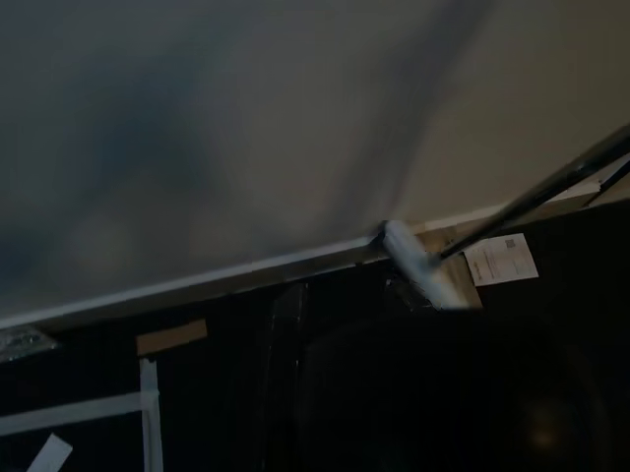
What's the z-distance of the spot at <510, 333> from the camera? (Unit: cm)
Roughly 9.7 cm
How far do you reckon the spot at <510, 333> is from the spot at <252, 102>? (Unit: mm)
Roughly 263 mm
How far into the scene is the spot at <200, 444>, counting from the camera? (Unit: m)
Roughly 0.599 m
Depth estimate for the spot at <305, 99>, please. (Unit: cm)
Roughly 31.6 cm
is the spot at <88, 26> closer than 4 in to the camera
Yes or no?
No
